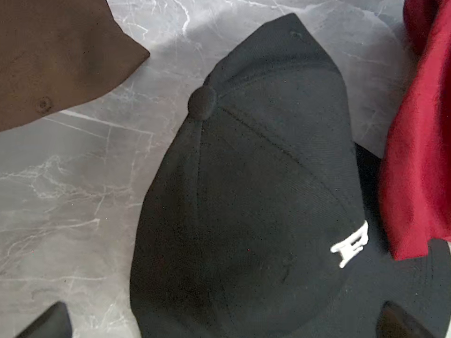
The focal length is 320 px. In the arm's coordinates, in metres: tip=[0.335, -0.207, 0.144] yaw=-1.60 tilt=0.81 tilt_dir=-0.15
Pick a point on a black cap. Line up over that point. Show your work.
Black cap: pixel (263, 285)
Spot straight below the gripper: (214, 298)
Gap right in the image ≈ 0.022 m
Gap up in the image ≈ 0.005 m
Image right, in the arm's axes = (cos(yaw), sin(yaw)) = (cos(-1.60), sin(-1.60)) = (-0.029, -1.000)
Image up, in the arm's axes = (-sin(yaw), cos(yaw)) = (1.000, -0.029)
Move = gap right × image right + gap up × image up = 0.022 × (-0.029, -1.000) + 0.005 × (1.000, -0.029) = (0.004, -0.022) m
Goal = tip + move = (0.335, -0.207) + (0.004, -0.022) = (0.339, -0.229) m
Length of the move = √(0.004² + (-0.022)²) = 0.022 m
Lined up before the move (within 0.02 m)? 0.022 ≥ 0.02, so no
